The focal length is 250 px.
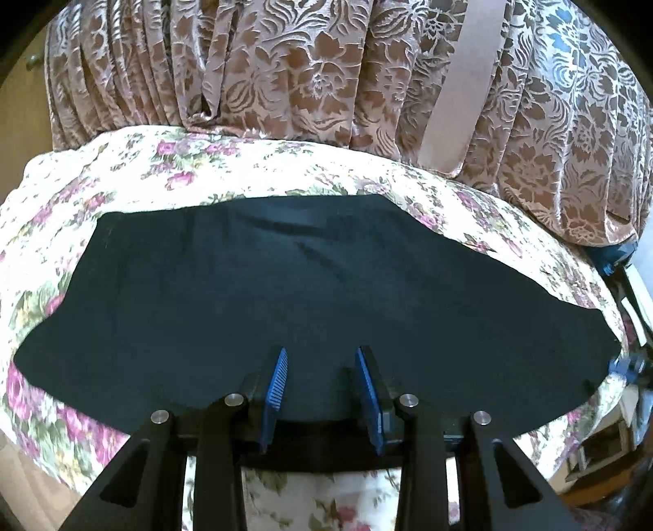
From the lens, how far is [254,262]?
18.8cm

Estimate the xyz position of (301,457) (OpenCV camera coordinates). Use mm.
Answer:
(-11, 97, 118)

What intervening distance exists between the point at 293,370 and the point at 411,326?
92mm

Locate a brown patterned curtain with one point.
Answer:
(306,61)

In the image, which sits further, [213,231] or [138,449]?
[213,231]

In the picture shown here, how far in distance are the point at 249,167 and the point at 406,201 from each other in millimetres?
249

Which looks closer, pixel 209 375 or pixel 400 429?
pixel 400 429

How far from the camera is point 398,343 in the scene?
16.7cm

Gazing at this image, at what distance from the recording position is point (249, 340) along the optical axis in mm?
152

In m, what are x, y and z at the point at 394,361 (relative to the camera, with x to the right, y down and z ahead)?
(0.049, 0.051, 0.158)

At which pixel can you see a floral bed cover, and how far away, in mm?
[123,172], 303 mm

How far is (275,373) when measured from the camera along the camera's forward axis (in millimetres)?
97

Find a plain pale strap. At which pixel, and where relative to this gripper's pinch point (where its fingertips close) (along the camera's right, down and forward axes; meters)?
[461,90], offset (0.285, -0.427, 0.202)

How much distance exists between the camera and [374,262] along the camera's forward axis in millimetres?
207

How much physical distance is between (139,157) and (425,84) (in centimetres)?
60.6

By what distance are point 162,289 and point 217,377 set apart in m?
0.081

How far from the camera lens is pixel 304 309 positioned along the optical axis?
171 mm

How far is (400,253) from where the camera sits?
0.217 m

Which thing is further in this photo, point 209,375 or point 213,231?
point 213,231

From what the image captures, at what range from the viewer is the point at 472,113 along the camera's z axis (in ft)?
1.200
